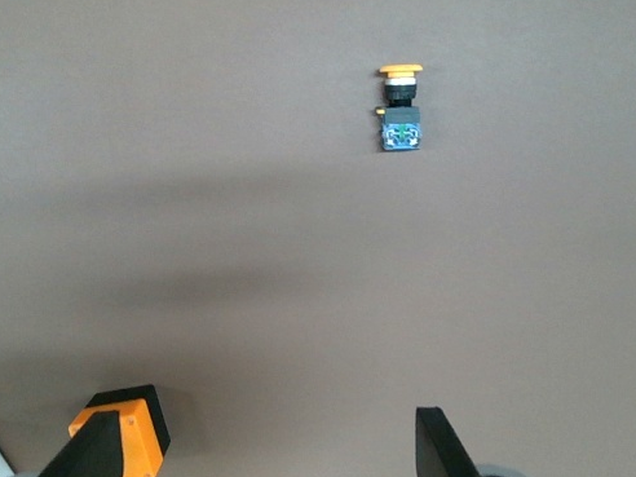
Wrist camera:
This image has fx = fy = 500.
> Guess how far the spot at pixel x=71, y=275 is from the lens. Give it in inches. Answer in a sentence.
The z-distance from the camera to the spot at pixel x=71, y=275 is 20.7 in.
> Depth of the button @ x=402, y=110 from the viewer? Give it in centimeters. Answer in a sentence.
From the viewpoint of this photo, the button @ x=402, y=110 is 46.3 cm away.
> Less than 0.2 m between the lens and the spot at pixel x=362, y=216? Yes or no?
no
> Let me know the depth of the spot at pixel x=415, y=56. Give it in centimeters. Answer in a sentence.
The distance between the lens and the spot at pixel x=415, y=56 is 47.7 cm.
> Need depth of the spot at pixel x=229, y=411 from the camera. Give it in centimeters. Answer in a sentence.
From where the picture was taken, the spot at pixel x=229, y=411 is about 56.3 cm away.
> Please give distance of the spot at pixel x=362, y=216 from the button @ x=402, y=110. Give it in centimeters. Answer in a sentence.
distance from the spot at pixel x=362, y=216 to the button @ x=402, y=110 is roughly 11.2 cm
